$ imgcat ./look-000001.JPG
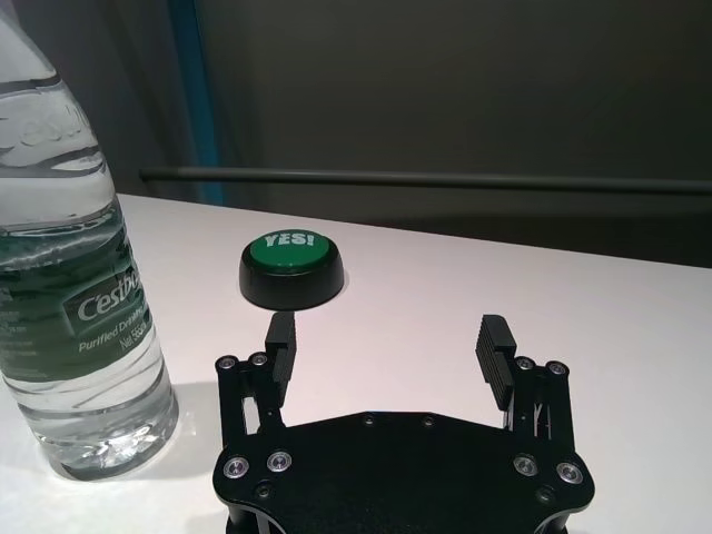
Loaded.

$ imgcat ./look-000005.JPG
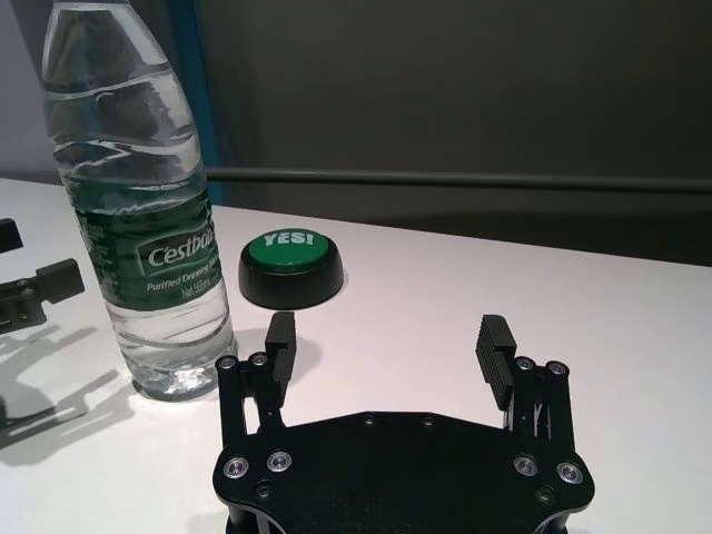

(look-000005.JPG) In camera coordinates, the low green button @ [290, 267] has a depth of 0.33 metres.
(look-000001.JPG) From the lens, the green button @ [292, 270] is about 0.33 metres away.
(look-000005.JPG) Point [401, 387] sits 0.27 metres from the camera.
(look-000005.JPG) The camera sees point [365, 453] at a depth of 0.11 metres.
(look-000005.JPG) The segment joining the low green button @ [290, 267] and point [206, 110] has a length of 0.58 metres.
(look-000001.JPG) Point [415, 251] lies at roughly 0.42 metres from the camera.
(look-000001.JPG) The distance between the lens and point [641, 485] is 0.21 metres.
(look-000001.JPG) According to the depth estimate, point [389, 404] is 0.26 metres from the camera.
